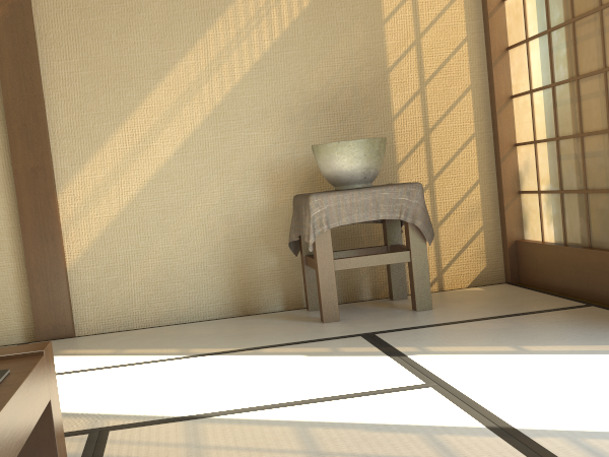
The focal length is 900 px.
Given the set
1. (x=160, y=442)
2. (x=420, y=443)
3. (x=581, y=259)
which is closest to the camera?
(x=420, y=443)

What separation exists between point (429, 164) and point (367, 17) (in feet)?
2.71

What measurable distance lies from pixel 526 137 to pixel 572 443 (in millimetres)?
2854

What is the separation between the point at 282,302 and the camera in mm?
4745

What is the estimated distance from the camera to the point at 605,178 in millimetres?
3896

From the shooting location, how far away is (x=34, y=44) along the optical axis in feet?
14.6

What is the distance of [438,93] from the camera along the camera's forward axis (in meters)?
4.83

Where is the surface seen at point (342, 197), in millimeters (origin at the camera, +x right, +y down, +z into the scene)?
(171, -139, 4092)

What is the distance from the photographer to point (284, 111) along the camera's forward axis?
4710 millimetres

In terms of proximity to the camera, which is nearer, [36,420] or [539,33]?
[36,420]

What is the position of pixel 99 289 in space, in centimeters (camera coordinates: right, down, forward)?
(-106, 32, 460)

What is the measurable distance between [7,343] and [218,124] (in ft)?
5.14

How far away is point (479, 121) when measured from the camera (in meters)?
4.87

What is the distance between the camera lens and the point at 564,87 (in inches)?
165

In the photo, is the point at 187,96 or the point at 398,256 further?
the point at 187,96

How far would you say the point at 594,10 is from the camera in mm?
3839

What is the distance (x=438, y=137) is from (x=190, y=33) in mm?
1409

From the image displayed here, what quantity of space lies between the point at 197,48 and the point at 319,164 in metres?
0.93

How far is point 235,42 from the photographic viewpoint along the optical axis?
4.66m

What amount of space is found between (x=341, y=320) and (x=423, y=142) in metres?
1.20

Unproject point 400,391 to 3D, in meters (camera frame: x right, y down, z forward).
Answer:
(0.29, 0.49, 2.69)

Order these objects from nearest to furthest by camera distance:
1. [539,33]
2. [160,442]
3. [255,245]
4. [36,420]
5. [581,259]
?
1. [36,420]
2. [160,442]
3. [581,259]
4. [539,33]
5. [255,245]

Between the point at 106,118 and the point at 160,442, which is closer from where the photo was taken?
the point at 160,442
